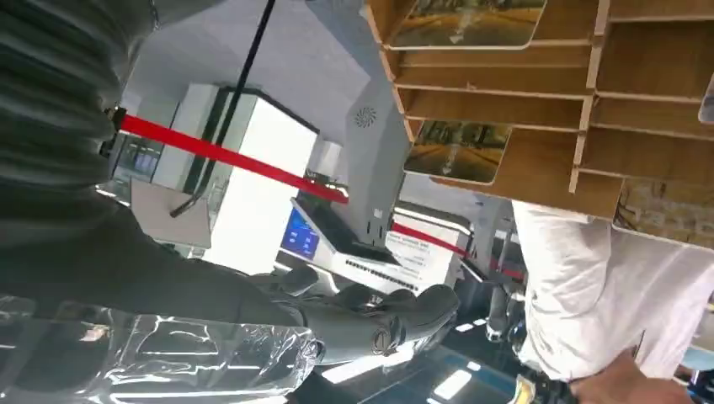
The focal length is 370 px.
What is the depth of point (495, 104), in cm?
18.1
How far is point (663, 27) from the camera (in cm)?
14.2
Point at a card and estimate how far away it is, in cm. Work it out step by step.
Location: (459, 151)
Edge pixels: (415, 141), (501, 155)
Span in the image = √((501 - 415)² + (155 - 141)²) = 87 px
Real span ≈ 4.4 cm
Depth = focal length · real span / span in the image = 370 · 4.4 / 87 = 18.7 cm
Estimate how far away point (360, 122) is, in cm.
140.3
